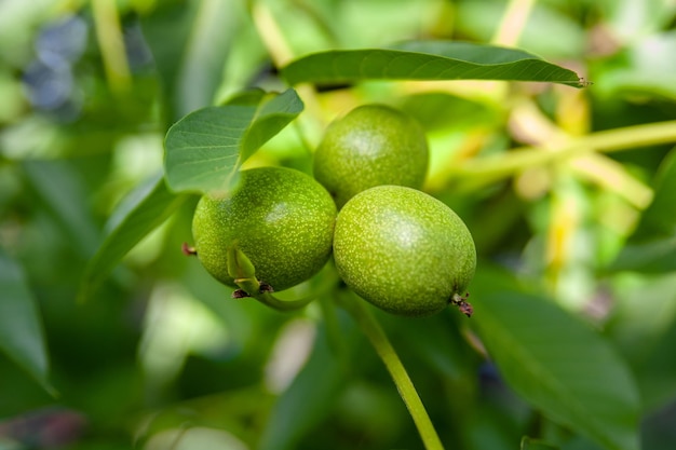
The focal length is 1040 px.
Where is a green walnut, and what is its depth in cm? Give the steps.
Pixel: (267, 227)
Edge pixels: (193, 235), (335, 218)
Size in the image = sqrt((335 - 193)^2 + (235 - 218)^2) = 143 px
Physical size: about 4.3 cm
Distance from the camera = focal length * physical size / size in the image = 1040 * 4.3 / 143 = 31.3 cm
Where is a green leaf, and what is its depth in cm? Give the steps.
Pixel: (428, 65)
Edge pixels: (285, 67), (583, 82)
Size in the image = sqrt((583 - 285)^2 + (82 - 67)^2) = 298 px
Physical size: about 9.6 cm
Distance from the camera = focal length * physical size / size in the image = 1040 * 9.6 / 298 = 33.5 cm
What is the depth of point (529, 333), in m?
0.43
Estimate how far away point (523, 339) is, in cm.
42.4
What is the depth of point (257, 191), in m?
0.32
